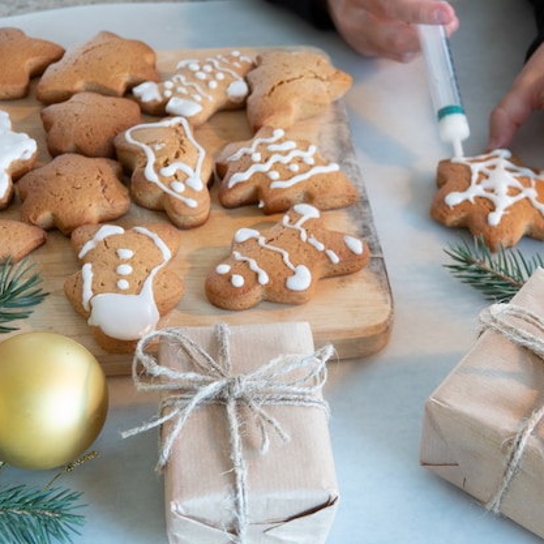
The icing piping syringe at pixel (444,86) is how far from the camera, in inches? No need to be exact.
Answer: 31 inches
